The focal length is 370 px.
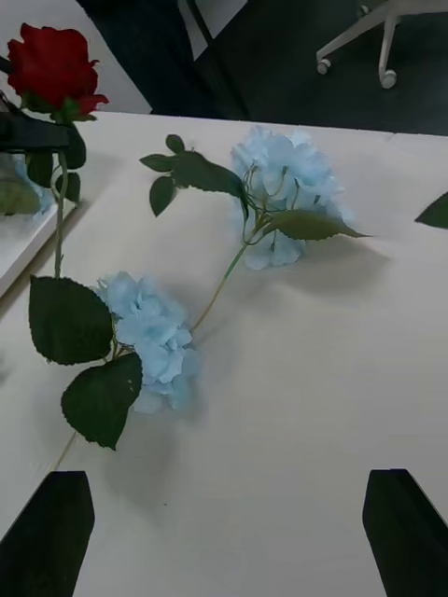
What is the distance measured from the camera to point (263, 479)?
309 mm

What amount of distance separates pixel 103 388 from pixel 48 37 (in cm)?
30.0

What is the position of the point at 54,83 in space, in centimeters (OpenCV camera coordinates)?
(-14.3, -18.8, 31.4)

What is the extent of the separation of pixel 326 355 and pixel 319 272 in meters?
0.092

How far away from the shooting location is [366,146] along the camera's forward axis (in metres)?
0.437

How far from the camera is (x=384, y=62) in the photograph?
4.888 ft

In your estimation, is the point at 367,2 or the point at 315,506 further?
the point at 367,2

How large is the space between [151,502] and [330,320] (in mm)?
244

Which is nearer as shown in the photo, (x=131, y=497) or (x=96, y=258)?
(x=131, y=497)

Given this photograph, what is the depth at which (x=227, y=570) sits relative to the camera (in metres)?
0.289

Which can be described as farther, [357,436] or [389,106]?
[389,106]

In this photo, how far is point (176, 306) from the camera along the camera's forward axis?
43.6 centimetres

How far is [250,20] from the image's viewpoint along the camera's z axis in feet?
8.024

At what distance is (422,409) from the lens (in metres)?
0.279

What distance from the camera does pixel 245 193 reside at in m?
0.373

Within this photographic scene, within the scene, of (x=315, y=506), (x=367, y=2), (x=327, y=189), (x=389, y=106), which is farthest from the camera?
(x=367, y=2)

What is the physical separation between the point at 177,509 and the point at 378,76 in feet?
6.053

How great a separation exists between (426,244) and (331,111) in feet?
5.010

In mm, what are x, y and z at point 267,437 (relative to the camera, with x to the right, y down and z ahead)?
(43, 122, 325)

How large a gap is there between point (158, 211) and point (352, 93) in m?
1.456

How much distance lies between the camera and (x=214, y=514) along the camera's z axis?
12.40 inches

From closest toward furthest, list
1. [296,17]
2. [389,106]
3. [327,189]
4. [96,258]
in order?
[327,189] → [96,258] → [389,106] → [296,17]

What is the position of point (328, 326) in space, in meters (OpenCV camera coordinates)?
(0.103, 0.026, 0.348)
